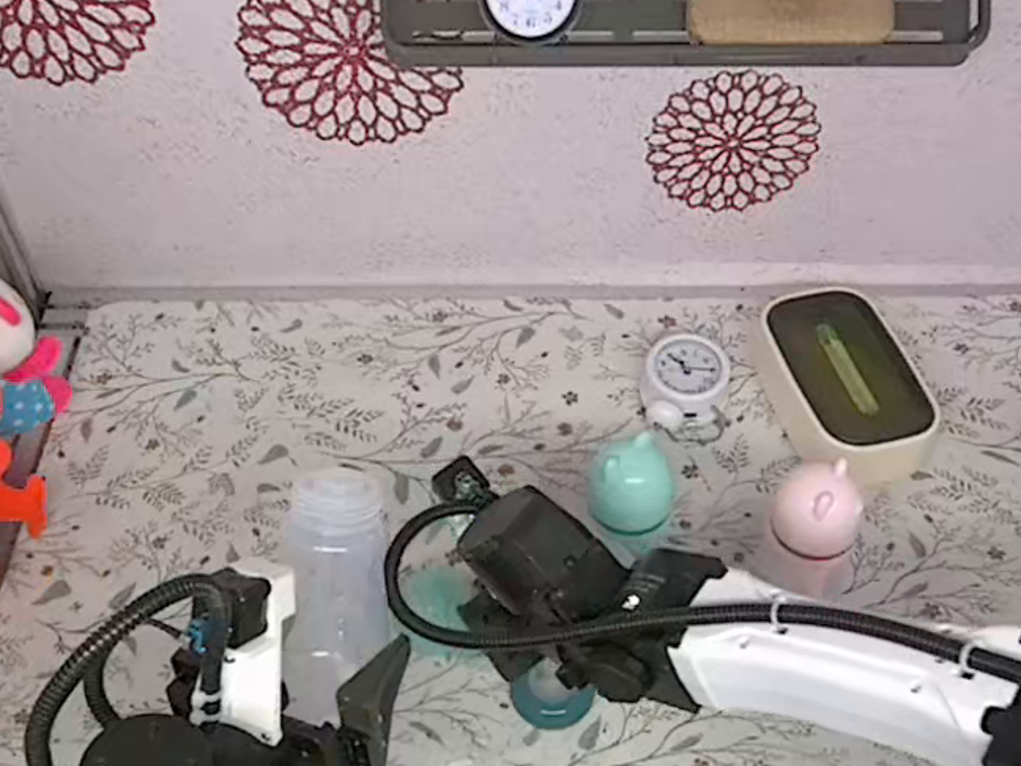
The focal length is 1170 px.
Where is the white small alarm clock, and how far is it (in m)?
(689, 372), 1.135 m
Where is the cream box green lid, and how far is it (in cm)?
(842, 386), 108.2 cm
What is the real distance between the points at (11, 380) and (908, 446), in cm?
79.4
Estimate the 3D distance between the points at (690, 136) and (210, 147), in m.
0.47
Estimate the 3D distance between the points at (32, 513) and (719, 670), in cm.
68.3
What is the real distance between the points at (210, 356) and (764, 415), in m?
0.56
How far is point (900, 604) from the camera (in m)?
1.03
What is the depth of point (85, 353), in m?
1.20
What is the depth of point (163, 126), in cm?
111.9
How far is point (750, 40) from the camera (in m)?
0.91
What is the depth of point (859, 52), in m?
0.95
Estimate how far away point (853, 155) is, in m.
1.16
